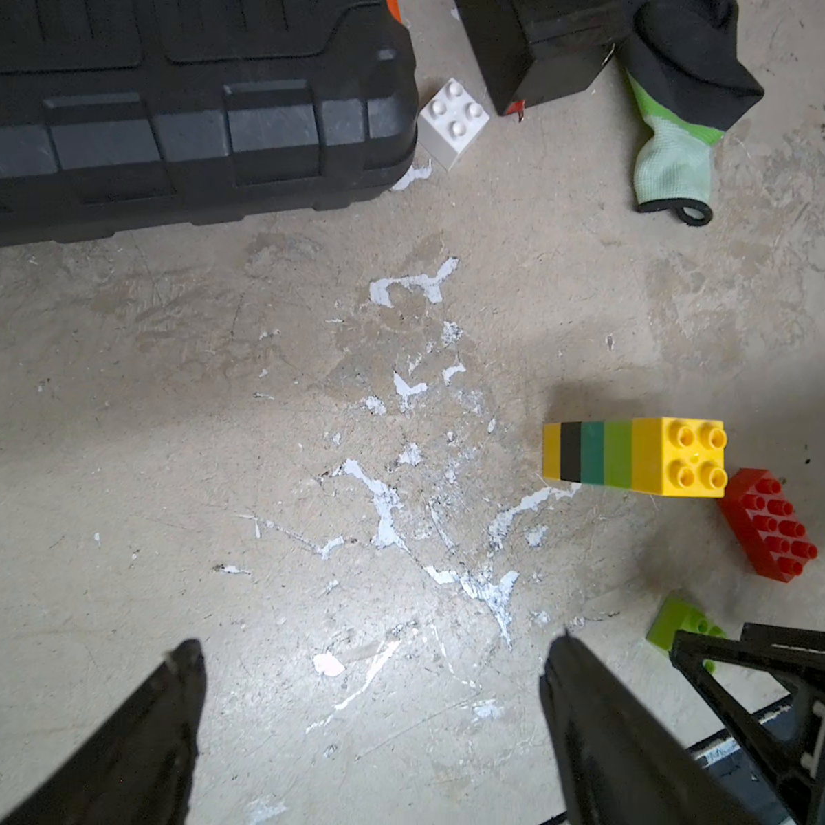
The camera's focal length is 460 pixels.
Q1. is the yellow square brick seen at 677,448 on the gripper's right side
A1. yep

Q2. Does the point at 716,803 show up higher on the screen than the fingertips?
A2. Nope.

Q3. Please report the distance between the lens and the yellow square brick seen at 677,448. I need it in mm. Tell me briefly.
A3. Estimated at 198 millimeters.

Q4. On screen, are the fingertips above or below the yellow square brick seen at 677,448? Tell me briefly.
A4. In the image, the fingertips are below the yellow square brick seen at 677,448.

